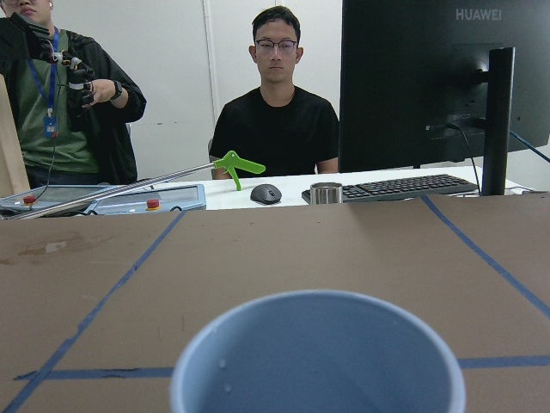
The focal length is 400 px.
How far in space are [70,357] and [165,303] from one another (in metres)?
0.094

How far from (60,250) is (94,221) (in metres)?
0.125

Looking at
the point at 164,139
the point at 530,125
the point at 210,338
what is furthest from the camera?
the point at 164,139

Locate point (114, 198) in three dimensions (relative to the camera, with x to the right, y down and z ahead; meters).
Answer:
(-0.437, -0.018, 1.076)

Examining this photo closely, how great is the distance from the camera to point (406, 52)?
27.16 inches

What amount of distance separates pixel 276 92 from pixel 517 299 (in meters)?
1.294

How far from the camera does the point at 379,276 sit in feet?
1.346

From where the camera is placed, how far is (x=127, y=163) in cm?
181.8

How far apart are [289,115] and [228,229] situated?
1.022m

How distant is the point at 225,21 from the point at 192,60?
0.306 meters

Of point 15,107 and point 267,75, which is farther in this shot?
point 15,107

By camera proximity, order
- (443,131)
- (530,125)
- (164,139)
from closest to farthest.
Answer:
(443,131) < (530,125) < (164,139)

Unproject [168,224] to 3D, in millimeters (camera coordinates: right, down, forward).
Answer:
(-167, 31, 613)

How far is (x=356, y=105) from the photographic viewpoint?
0.691 m

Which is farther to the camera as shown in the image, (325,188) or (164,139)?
(164,139)

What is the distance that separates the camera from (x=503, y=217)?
555 millimetres

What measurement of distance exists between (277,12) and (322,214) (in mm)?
1078

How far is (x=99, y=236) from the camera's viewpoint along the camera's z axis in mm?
585

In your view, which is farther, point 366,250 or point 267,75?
point 267,75

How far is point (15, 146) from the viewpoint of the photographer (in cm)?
134.7

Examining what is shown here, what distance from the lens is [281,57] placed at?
1.427 meters

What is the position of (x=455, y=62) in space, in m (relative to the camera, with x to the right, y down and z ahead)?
(0.327, -0.260, 0.724)

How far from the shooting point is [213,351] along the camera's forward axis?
5.83 inches
